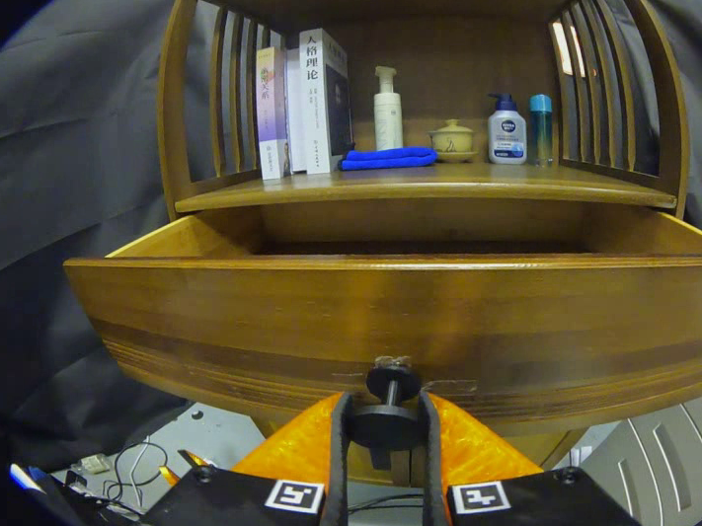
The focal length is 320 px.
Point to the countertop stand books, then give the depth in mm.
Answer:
(308,107), 402 mm

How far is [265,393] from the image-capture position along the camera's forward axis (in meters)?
0.169

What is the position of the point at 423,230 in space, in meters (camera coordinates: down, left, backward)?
(-0.052, -0.098, -0.434)

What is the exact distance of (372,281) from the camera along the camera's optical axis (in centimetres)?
12.8

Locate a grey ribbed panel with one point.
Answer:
(691,457)

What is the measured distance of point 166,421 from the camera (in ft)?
2.738

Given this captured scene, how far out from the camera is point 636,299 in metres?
0.102

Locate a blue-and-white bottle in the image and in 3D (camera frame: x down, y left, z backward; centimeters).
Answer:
(507, 129), at (-24.4, -23.6, -42.3)

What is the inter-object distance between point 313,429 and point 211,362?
9.7 cm

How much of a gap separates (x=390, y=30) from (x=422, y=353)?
65.3cm

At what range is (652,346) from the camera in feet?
0.347

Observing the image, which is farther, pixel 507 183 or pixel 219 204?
pixel 219 204

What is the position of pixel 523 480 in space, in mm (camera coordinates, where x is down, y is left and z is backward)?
(65, -42, -56)

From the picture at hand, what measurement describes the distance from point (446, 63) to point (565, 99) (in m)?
0.229

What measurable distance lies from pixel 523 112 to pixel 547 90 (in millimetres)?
77

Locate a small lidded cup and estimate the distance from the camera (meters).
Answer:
(452, 139), 0.454 meters

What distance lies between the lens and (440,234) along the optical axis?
0.430m

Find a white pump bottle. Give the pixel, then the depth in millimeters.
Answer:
(387, 111), 449 millimeters

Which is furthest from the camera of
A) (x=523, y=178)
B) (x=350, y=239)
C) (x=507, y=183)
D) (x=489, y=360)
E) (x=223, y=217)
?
(x=350, y=239)

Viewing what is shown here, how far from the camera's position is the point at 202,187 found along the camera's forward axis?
0.368 m

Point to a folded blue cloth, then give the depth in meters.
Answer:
[387, 159], 0.424 meters

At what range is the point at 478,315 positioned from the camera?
123mm

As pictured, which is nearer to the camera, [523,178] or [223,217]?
[523,178]
